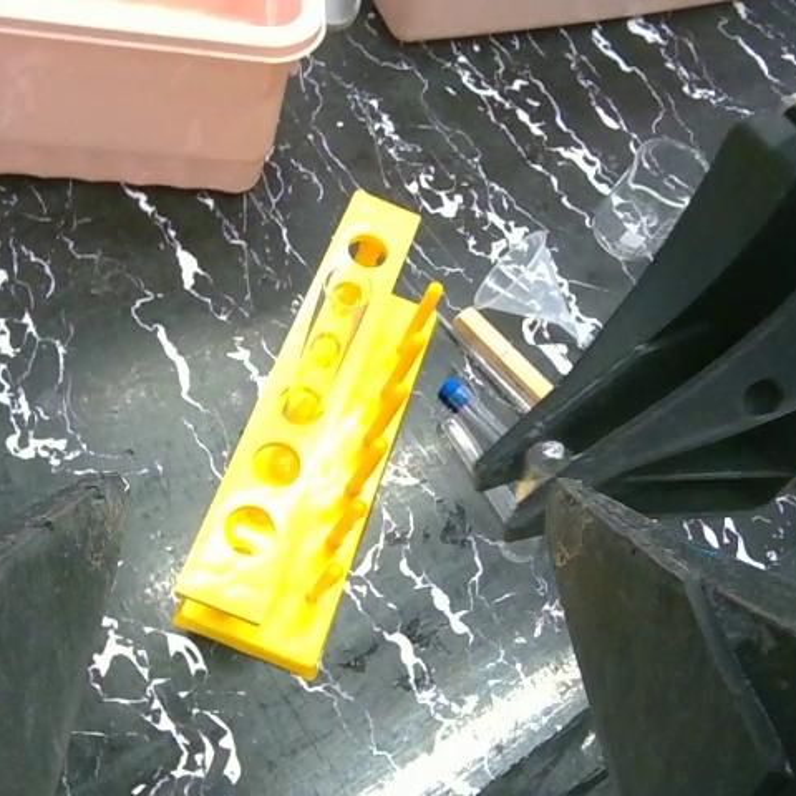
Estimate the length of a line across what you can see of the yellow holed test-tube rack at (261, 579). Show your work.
Actual span ≈ 24.3 cm
Opposite edges: (239, 649), (392, 207)
Span in pixels = √((392 - 239)² + (649 - 207)²) = 468 px
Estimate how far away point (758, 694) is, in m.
0.07
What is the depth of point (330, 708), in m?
0.37
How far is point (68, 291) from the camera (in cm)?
43.4
